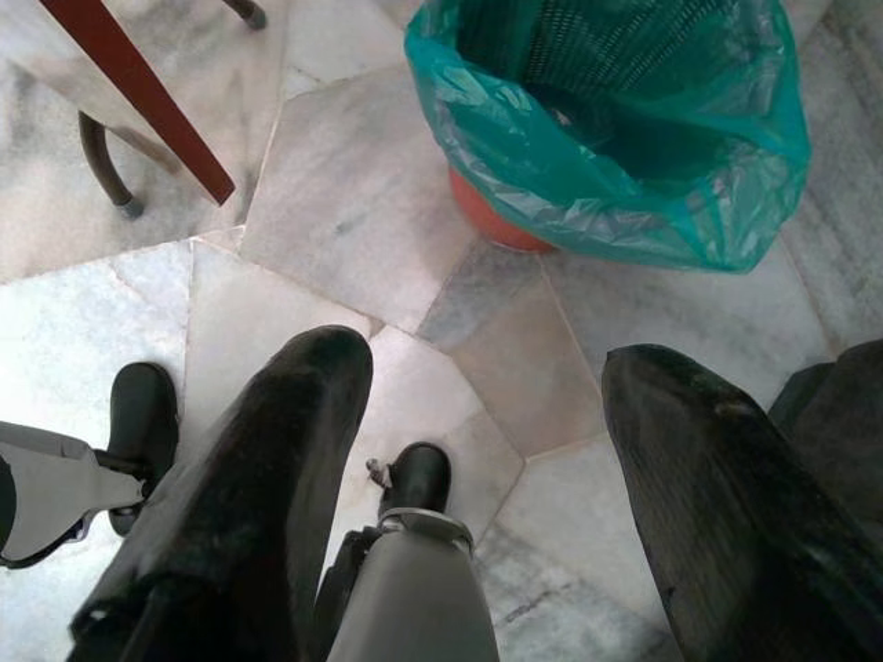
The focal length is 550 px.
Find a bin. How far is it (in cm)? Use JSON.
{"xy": [621, 124], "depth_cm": 58.4}
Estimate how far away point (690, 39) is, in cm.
45.9
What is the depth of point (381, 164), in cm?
67.0
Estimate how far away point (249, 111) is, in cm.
66.9
